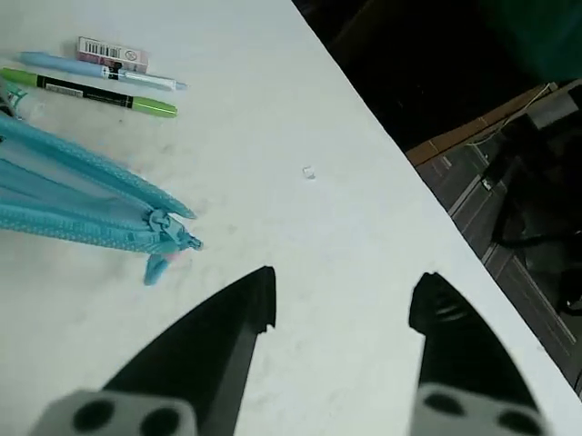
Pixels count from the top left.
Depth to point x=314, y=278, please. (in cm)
42.4 centimetres
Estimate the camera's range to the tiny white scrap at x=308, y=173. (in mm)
458 millimetres
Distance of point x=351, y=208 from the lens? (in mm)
474 millimetres
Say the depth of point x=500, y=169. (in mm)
1893 millimetres
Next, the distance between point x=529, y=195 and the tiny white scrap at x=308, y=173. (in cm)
181.7 centimetres
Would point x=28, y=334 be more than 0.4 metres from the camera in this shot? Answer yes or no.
No
